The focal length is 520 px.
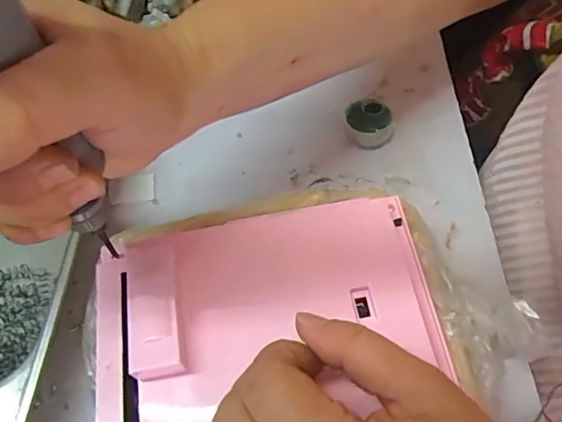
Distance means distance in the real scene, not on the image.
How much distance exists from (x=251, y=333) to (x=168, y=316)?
0.128ft

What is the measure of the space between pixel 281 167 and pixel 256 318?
132mm

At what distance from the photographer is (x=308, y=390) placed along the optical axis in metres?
0.173

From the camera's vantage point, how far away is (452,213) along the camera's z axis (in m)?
0.325

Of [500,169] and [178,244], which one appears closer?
[178,244]

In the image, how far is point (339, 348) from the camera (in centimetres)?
20.3

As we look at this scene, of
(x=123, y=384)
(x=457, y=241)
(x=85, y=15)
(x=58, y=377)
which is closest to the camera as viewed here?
(x=85, y=15)

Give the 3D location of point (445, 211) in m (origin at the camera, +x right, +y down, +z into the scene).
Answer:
(0.103, 0.000, 0.327)

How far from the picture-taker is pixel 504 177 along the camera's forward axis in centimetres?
34.9

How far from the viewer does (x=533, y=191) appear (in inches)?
13.33

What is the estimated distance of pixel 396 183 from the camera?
1.100 ft

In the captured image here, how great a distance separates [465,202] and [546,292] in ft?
0.256

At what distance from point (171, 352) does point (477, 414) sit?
12.2 centimetres

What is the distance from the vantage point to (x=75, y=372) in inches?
11.17

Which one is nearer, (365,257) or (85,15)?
(85,15)

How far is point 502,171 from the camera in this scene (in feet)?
1.151

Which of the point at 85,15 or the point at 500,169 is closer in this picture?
the point at 85,15

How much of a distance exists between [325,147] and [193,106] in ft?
0.509

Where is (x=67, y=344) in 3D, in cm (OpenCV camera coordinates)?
(-11.9, 7.4, 29.1)

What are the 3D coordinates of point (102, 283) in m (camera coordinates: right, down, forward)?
(-0.086, 0.035, 0.252)

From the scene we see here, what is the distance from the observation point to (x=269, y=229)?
26.5cm

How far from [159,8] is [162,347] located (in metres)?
0.261

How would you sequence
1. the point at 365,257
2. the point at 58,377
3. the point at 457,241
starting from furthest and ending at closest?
the point at 457,241 → the point at 58,377 → the point at 365,257
